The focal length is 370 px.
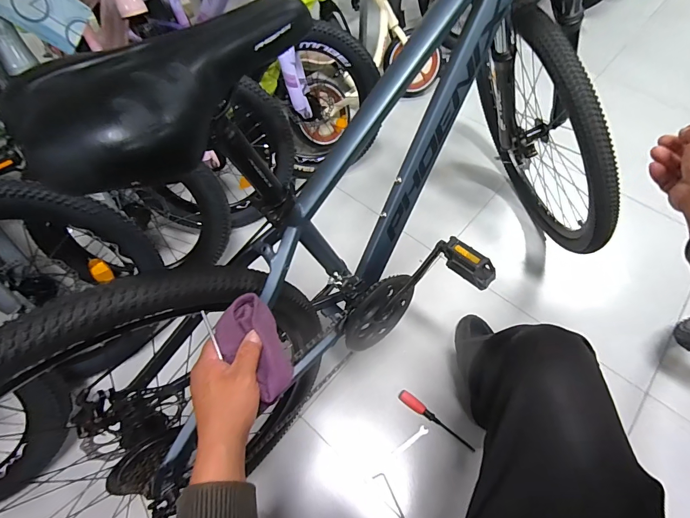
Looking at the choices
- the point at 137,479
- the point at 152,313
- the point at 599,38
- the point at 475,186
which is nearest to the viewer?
the point at 152,313

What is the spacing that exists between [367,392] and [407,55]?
720 millimetres

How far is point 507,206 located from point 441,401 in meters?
0.647

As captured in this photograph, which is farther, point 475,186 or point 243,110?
point 475,186

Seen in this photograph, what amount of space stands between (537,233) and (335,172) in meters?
0.891

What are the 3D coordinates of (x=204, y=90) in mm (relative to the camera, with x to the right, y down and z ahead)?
(-107, -128, 281)

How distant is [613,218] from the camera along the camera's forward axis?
742 mm

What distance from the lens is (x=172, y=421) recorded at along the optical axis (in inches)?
22.36

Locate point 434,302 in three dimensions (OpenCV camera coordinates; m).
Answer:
(0.241, 0.118, 1.003)

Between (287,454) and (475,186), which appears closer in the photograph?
(287,454)

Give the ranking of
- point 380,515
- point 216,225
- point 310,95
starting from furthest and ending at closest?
point 310,95 → point 216,225 → point 380,515

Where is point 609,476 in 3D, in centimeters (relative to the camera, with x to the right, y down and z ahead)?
(29.9, 24.6, 41.9)

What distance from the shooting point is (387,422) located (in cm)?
86.9

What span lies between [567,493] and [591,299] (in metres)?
0.840

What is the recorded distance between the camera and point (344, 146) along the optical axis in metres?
0.491

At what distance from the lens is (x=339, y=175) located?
493 millimetres

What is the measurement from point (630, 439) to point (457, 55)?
99.7 centimetres

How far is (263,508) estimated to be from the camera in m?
0.768

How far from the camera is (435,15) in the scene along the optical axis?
476 millimetres

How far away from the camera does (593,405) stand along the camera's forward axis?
454mm

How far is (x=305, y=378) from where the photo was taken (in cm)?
77.7

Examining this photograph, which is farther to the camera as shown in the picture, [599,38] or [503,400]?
[599,38]

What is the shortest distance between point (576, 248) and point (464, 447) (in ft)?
1.820
